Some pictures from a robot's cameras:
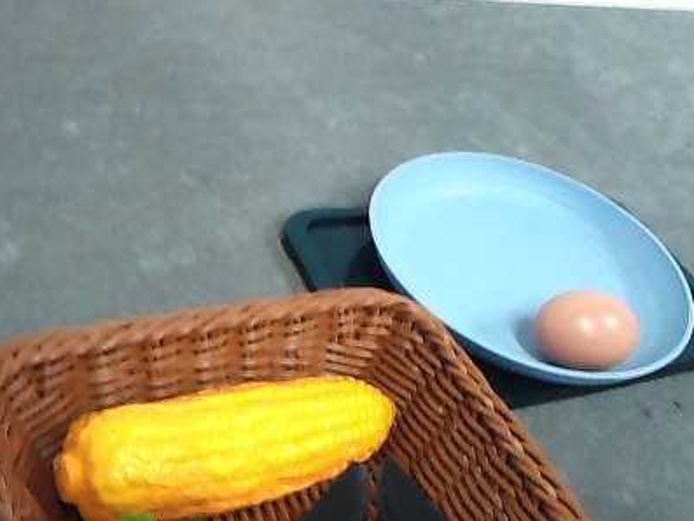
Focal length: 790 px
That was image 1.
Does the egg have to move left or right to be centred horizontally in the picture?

left

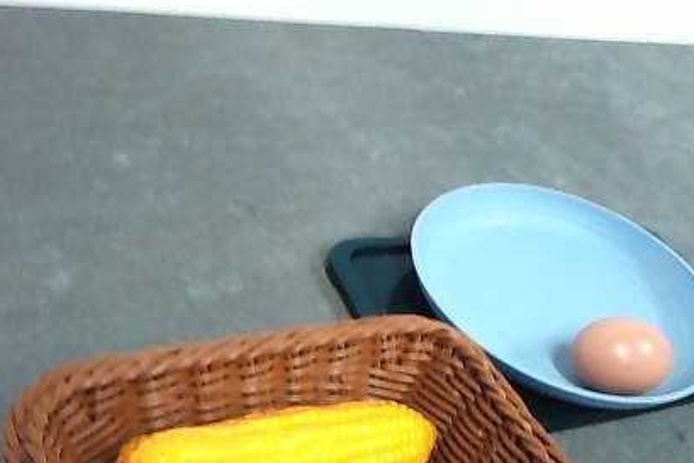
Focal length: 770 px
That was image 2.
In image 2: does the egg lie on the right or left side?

right

